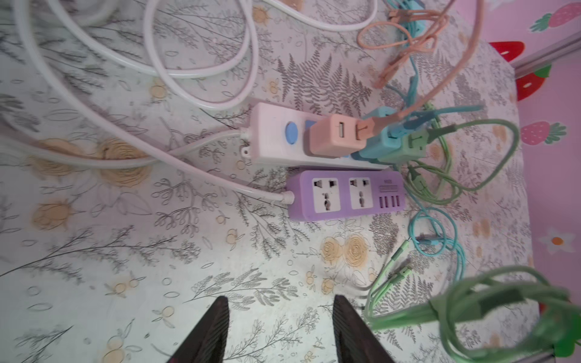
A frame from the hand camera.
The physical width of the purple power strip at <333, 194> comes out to 4.8 cm.
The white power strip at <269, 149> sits 19.1 cm from the camera.
